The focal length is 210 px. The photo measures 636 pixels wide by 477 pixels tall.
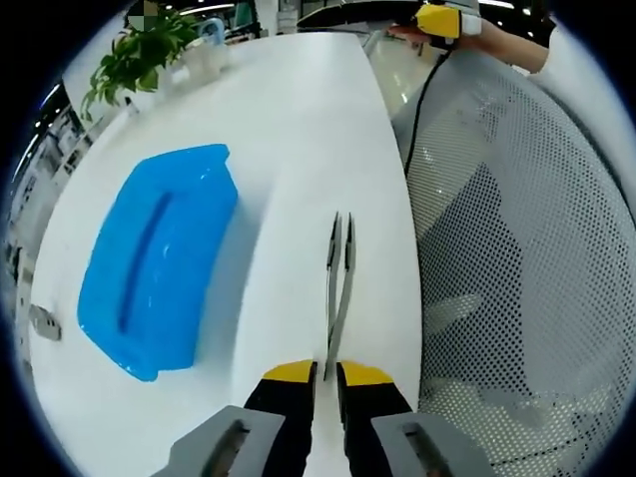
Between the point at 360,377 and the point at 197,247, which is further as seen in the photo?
the point at 197,247

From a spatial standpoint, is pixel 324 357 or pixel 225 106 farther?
pixel 225 106

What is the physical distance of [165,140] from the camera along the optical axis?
0.846ft

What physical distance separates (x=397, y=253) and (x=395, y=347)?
7.0 centimetres

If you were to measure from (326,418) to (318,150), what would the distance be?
23.6cm

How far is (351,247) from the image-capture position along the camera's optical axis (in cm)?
15.6

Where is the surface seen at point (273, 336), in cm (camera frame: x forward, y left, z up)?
(12.7, 3.1, -6.5)

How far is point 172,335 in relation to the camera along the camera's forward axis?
9.4cm

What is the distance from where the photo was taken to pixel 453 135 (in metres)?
0.158

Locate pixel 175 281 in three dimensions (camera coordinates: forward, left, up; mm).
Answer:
(102, 85, -23)

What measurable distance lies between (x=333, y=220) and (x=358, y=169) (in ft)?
0.214

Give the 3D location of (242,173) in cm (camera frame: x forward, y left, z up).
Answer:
(19.8, 7.7, 6.7)

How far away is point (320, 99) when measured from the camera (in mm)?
272

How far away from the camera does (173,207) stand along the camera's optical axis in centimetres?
18.1

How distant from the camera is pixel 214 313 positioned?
134 mm

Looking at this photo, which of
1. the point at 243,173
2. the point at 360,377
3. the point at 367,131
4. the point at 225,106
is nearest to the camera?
the point at 360,377

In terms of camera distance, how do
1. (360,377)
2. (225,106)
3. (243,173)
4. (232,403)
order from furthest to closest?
(225,106), (243,173), (232,403), (360,377)

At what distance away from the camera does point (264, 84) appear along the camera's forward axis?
0.322 metres

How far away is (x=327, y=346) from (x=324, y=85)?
38.9cm

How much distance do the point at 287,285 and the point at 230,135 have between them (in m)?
0.214

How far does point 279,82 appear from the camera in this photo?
0.322m

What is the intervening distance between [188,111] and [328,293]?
0.429 m

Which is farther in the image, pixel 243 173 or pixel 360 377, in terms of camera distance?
pixel 243 173
